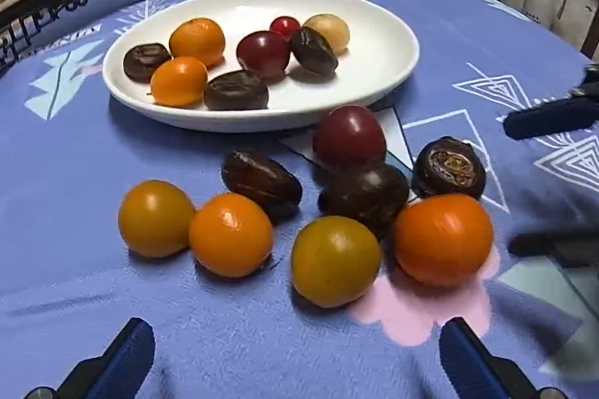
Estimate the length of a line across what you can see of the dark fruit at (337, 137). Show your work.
True span ~ 3.7 cm
Endpoints: (312, 143), (382, 129)
Apparent span = sqrt((382 - 312)**2 + (143 - 129)**2) = 71 px
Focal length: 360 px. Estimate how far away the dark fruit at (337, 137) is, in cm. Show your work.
Distance = focal length * true span / apparent span = 360 * 3.7 / 71 = 18.8 cm
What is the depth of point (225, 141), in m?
0.223
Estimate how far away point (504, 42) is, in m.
0.338
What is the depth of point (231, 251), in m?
0.144
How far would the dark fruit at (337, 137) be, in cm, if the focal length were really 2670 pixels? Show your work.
Distance = focal length * true span / apparent span = 2670 * 3.7 / 71 = 139.1 cm
